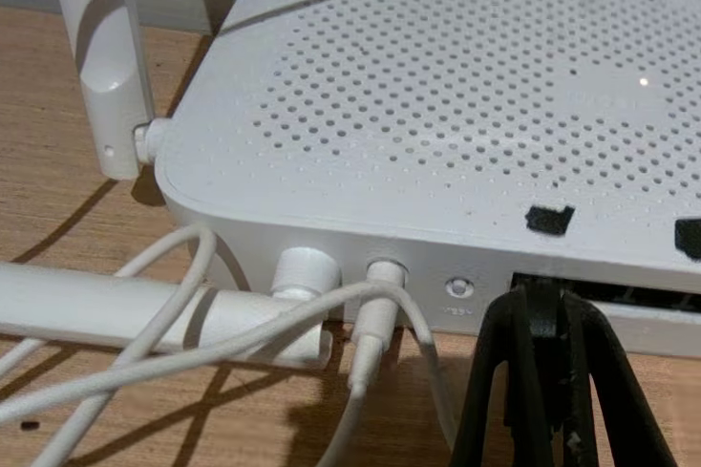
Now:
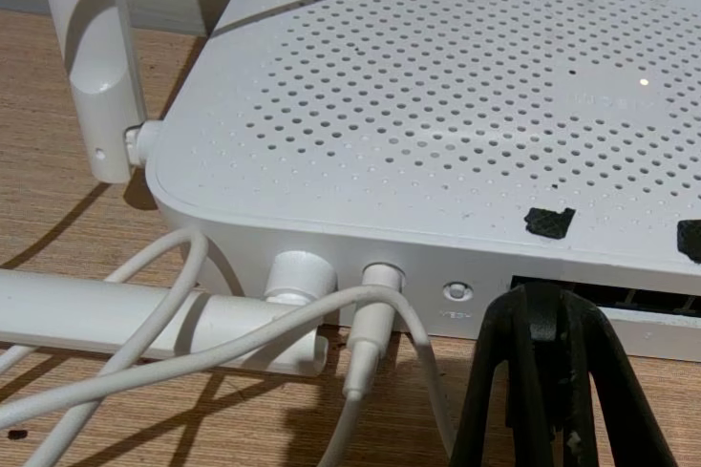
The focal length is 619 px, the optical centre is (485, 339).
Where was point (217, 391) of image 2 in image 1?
[223, 384]
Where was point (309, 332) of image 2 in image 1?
[315, 327]
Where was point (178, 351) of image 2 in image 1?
[186, 345]
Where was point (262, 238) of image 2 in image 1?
[268, 234]
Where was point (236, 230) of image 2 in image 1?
[243, 226]
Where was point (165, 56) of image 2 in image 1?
[172, 54]
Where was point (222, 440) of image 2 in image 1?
[228, 432]
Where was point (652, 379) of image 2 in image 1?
[650, 374]
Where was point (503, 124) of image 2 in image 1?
[505, 123]
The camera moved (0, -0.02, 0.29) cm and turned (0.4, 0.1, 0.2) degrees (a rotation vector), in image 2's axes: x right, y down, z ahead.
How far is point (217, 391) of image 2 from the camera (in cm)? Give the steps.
In image 1: (223, 384)
Lens distortion: small
Without the rotation = (223, 384) rotated by (-0.4, -0.1, -0.2) degrees = (222, 389)
Disparity in x = 222 - 217 = 5 px, too small to triangulate
Depth: about 13.8 cm
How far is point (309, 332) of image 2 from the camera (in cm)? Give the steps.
In image 1: (315, 327)
Lens distortion: small
Without the rotation = (315, 327) rotated by (-0.4, -0.1, -0.2) degrees = (314, 332)
Disparity in x = 314 - 309 = 5 px, too small to triangulate
Depth: about 12.0 cm
